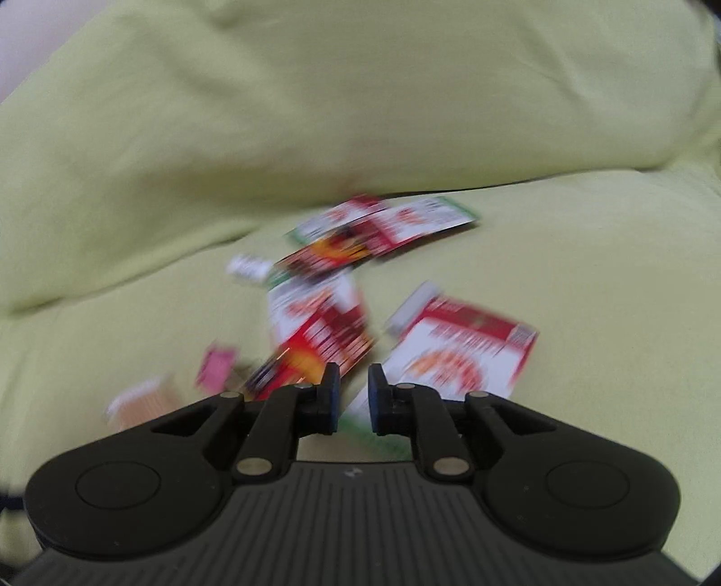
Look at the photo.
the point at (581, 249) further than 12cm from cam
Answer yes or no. yes
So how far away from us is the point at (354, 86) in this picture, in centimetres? The depth is 33.3cm.
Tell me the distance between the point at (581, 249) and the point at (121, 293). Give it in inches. It comes to 22.3in.
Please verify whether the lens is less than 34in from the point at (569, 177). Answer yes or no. yes
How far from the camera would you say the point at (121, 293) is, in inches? It's 15.7in away.
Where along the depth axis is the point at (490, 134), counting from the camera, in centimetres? About 35.6cm from the camera.
